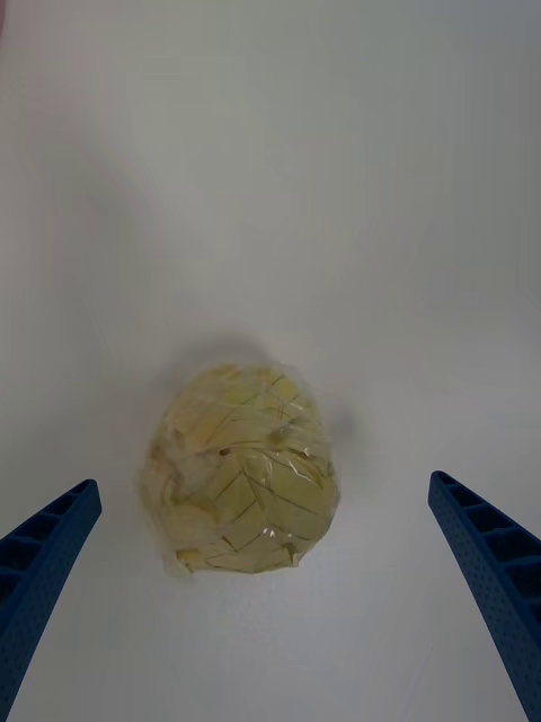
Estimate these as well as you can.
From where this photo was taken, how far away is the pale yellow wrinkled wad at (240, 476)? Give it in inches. 4.6 in.
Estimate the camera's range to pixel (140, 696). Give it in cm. 16.1 cm.
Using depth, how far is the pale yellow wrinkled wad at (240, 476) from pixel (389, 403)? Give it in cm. 9.2 cm.
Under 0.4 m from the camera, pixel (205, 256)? Yes.
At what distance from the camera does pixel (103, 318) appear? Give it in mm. 173 mm.
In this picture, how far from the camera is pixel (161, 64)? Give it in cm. 18.8 cm.
